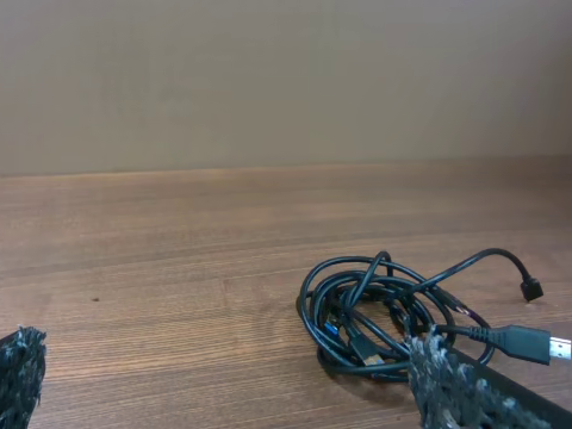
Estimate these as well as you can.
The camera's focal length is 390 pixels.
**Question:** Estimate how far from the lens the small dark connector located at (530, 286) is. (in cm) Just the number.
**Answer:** 36.2

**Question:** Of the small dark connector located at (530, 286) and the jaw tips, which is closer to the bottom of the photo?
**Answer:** the jaw tips

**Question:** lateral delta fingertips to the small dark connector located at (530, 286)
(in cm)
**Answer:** right 28.2

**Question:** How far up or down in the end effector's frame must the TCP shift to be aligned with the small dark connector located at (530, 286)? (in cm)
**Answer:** down 14.7

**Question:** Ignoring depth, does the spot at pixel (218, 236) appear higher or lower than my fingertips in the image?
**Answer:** higher

